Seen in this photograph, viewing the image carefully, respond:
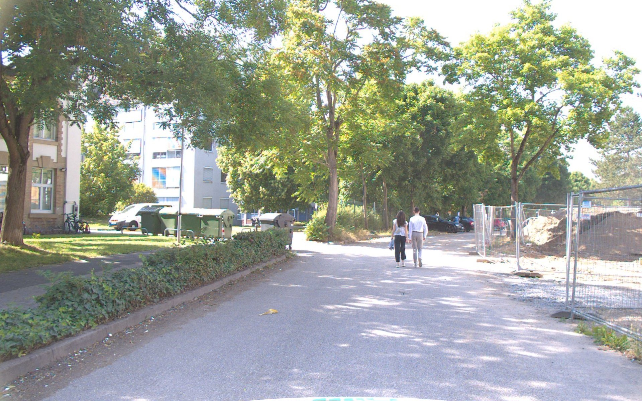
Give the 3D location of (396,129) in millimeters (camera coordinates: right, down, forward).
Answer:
(3523, -3238, 27021)

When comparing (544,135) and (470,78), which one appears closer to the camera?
(544,135)

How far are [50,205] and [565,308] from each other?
27.3 m

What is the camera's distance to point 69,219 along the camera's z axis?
28749mm

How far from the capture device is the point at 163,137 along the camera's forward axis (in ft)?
191

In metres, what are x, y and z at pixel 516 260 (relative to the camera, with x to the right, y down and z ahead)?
(6.79, 2.14, 19.25)

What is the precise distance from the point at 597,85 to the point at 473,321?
18.2 metres

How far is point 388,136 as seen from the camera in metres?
26.8

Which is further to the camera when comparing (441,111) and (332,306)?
(441,111)

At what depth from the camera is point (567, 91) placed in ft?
73.9

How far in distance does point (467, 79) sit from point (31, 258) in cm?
2265

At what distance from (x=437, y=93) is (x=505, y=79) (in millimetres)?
13898

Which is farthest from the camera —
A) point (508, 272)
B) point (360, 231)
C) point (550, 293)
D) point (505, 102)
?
point (360, 231)

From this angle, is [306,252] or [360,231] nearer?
[306,252]

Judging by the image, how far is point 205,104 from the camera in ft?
30.3

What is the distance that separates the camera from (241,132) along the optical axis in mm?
12152

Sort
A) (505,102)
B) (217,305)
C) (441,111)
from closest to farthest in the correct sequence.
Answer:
(217,305) → (505,102) → (441,111)

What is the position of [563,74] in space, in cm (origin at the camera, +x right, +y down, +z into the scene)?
(1011, -501, 2298)

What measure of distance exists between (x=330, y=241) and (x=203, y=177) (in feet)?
111

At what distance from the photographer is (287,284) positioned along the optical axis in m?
11.4

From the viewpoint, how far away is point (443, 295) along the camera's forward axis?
10.8 metres

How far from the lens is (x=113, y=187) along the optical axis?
4542 cm

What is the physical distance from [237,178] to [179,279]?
3663cm
